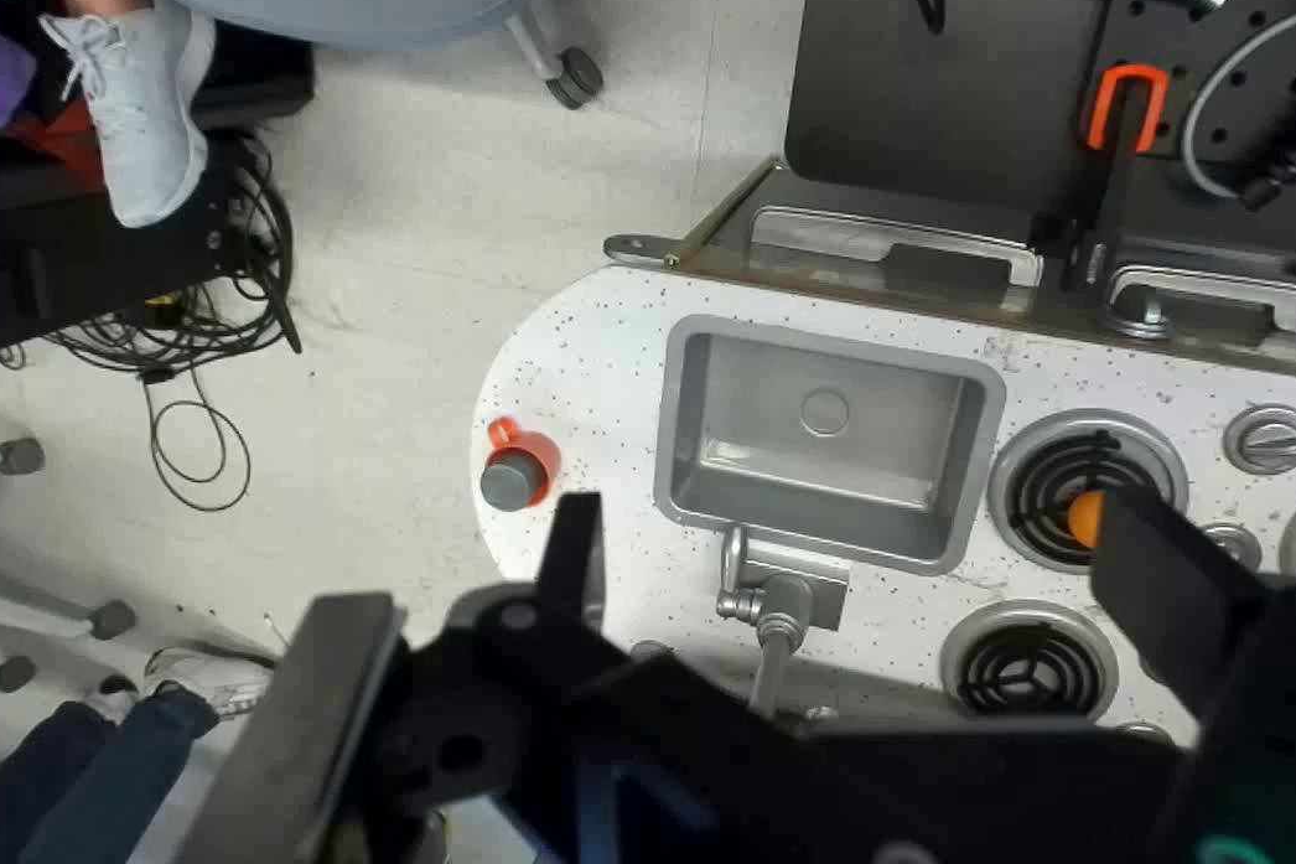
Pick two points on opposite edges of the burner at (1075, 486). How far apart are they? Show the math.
Actual size ≈ 13.0 cm
Opposite edges: (1002, 533), (1160, 434)
Size in the image = √((1160 - 1002)² + (533 - 434)²) = 186 px
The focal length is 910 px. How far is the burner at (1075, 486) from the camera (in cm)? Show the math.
Depth = focal length × actual size / size in the image = 910 × 13.0 / 186 = 63.6 cm
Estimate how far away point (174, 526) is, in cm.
168.6
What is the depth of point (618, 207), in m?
1.23
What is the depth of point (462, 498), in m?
1.49
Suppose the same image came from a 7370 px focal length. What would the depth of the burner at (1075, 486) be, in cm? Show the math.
Depth = focal length × actual size / size in the image = 7370 × 13.0 / 186 = 515.1 cm
